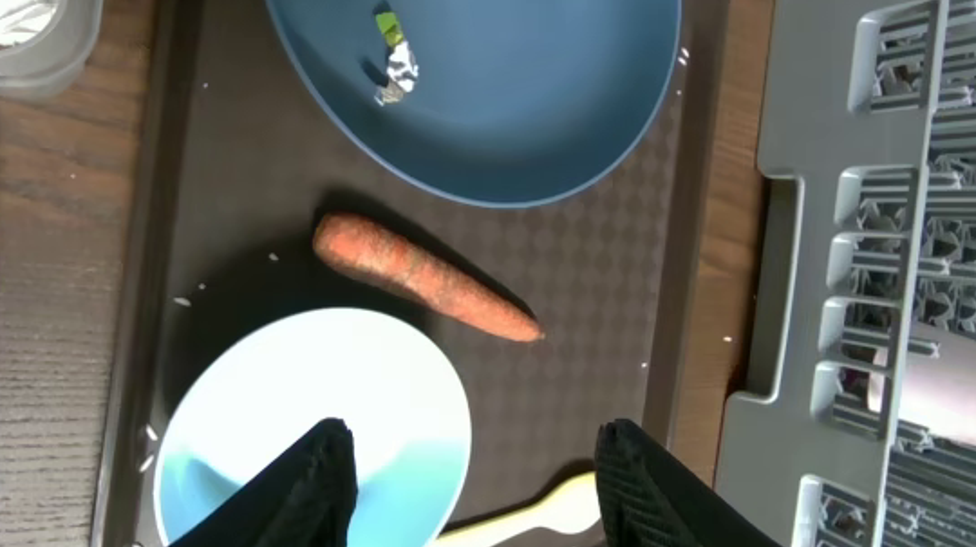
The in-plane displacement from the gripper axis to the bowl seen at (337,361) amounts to 5.8 cm left and 8.5 cm down.
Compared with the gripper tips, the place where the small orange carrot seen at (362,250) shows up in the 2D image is higher.
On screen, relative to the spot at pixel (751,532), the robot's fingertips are higher.
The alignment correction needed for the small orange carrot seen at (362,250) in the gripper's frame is 4.6 cm left and 3.9 cm down.
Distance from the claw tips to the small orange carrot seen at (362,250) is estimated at 16.1 cm.
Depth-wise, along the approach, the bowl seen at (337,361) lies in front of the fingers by 13.4 cm.
